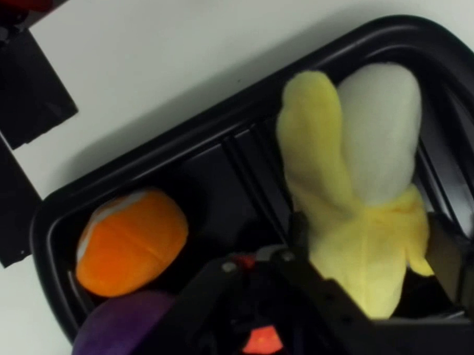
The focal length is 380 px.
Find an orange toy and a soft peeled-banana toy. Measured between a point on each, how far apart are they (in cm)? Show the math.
Orange toy: pixel (135, 232), depth ≈ 17.8 cm
Soft peeled-banana toy: pixel (349, 125), depth ≈ 15.6 cm
Difference in the image plane ≈ 10.6 cm
Depth difference = 17.8 - 15.6 = 2.2 cm
Total distance = √(difference in the image plane² + depth difference²) = √(10.6² + 2.2²) = 10.8 cm
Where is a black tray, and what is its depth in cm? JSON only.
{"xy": [212, 161], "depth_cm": 20.9}
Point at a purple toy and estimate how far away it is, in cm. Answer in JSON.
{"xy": [121, 320], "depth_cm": 17.9}
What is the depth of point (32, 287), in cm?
24.6
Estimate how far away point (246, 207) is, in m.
0.214
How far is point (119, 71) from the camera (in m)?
0.206
